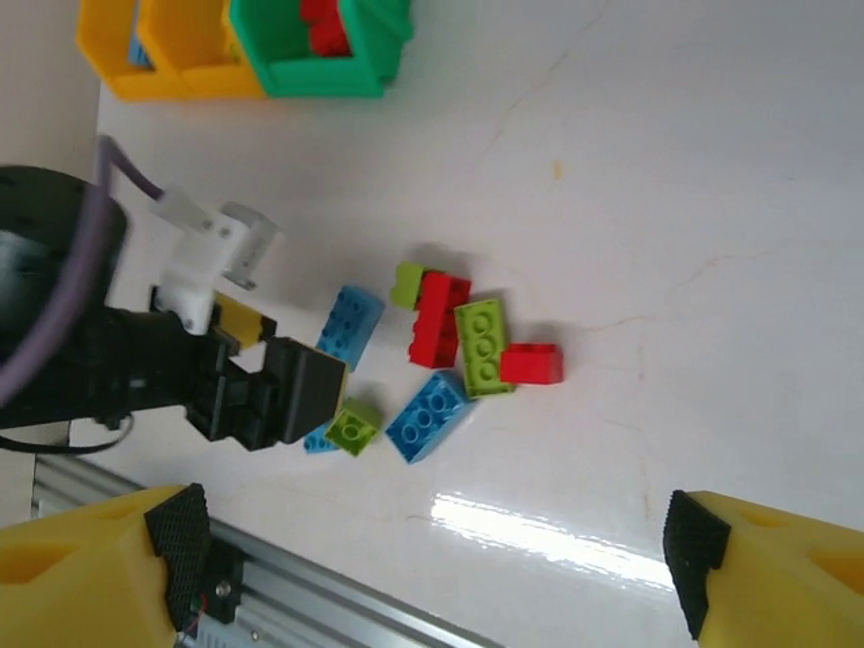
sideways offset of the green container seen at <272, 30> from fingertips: left 5.2 inches
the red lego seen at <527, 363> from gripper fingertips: 9.2 inches
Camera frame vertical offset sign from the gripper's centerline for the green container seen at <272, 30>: up
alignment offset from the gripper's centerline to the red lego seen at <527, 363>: right 2.2 inches and down 3.7 inches
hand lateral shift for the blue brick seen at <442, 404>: right 0.2 inches
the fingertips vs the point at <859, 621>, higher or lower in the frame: higher
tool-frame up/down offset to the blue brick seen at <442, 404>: down 5.7 inches
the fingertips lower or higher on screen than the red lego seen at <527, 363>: lower
